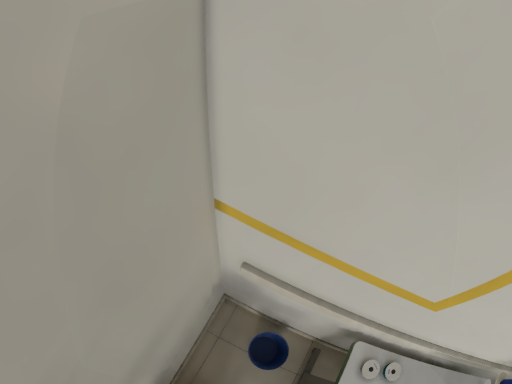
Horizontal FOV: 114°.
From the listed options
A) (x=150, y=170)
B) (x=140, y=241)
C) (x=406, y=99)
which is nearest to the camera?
(x=406, y=99)

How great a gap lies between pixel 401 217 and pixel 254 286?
86.2cm

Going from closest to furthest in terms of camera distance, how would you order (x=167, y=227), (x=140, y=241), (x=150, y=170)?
(x=150, y=170), (x=140, y=241), (x=167, y=227)

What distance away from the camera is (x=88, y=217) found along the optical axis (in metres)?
0.242

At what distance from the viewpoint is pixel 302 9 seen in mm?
213

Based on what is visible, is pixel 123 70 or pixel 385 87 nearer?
pixel 123 70

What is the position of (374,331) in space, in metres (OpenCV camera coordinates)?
(0.435, 0.512, 0.783)

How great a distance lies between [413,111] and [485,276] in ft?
1.291

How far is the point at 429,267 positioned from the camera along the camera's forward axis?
0.417 m

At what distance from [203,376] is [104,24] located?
6.078 ft

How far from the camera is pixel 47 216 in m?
0.184

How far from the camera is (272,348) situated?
1.538 meters

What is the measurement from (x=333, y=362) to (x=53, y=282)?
1.866 m

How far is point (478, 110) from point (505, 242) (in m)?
0.252

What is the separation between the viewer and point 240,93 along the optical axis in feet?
1.112

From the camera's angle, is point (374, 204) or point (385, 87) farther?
point (374, 204)

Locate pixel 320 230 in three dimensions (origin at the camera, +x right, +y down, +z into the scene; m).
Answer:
(0.129, 0.077, 0.504)

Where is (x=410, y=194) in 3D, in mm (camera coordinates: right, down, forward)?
(220, 4, 322)

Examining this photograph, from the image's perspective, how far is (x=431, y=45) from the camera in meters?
0.175

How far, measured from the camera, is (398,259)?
44.9 cm

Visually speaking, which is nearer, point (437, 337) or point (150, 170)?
point (150, 170)

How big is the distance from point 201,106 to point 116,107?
16.9 centimetres

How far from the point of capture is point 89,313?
29.7cm
